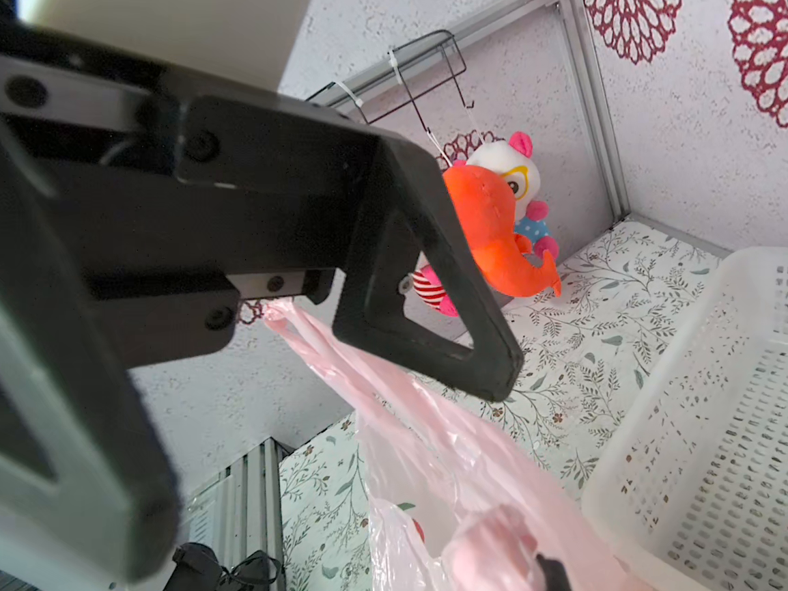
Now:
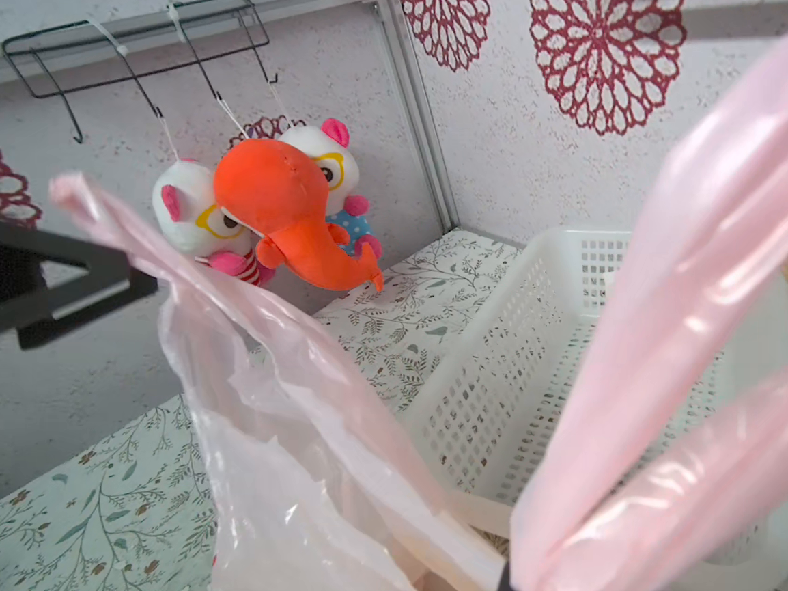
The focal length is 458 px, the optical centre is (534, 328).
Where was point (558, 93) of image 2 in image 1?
[757, 90]
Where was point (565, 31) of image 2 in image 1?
[772, 24]
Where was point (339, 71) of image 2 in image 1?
[523, 77]
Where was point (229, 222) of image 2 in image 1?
hidden
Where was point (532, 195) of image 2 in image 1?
[715, 191]
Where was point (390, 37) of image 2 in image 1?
[570, 32]
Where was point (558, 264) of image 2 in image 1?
[747, 288]
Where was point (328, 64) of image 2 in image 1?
[513, 73]
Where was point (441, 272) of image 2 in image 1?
[614, 271]
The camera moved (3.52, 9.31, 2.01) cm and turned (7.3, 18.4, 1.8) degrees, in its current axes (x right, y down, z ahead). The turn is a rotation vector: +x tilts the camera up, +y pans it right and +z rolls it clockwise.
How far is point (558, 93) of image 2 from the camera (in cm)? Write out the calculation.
In image 1: (757, 90)
Lens distortion: small, but non-square pixels can throw off triangulation
Estimated depth ~ 58.7 cm
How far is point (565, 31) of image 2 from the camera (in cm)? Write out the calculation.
In image 1: (772, 24)
Lens distortion: small, but non-square pixels can throw off triangulation
Estimated depth ~ 53.9 cm
